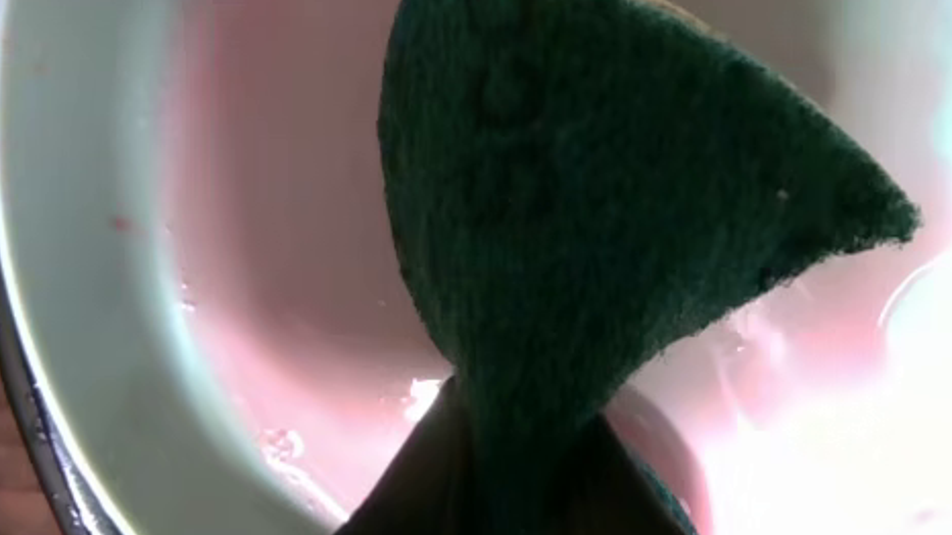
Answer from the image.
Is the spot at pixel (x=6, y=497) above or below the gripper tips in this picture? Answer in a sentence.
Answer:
The spot at pixel (x=6, y=497) appears below the gripper tips in the picture.
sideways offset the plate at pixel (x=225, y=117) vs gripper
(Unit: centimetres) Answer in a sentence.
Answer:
Measured sideways from the fingers, the position of the plate at pixel (x=225, y=117) is 3.9 cm left.
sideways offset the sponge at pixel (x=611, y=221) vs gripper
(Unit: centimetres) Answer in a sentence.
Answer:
Measured sideways from the fingers, the position of the sponge at pixel (x=611, y=221) is 1.1 cm right.
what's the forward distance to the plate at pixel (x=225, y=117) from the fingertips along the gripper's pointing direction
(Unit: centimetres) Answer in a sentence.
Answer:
The plate at pixel (x=225, y=117) lies ahead of the gripper tips, along the gripper axis, by 1.5 cm.
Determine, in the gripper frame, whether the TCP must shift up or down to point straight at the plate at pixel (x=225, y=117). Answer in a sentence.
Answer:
In the gripper frame, pointing straight at the plate at pixel (x=225, y=117) requires the gripper to move up.
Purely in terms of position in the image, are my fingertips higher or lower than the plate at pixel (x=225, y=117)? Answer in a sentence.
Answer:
In the image, the fingertips appear lower than the plate at pixel (x=225, y=117).
